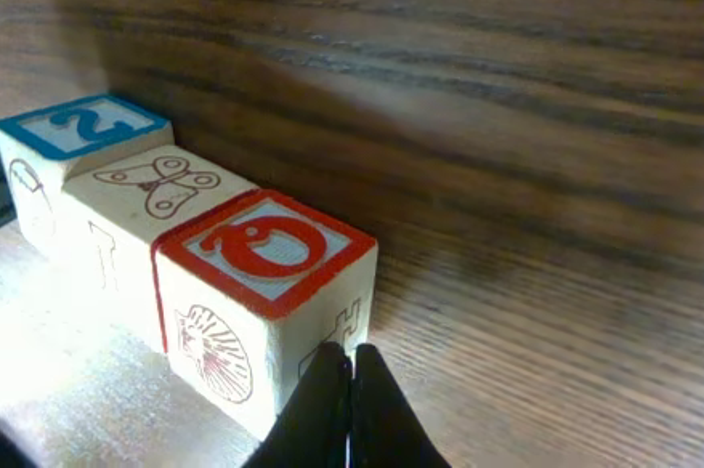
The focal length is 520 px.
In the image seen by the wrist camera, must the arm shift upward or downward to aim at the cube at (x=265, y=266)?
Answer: up
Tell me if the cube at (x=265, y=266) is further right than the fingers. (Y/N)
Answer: N
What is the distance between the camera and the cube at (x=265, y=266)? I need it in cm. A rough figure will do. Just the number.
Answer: 9
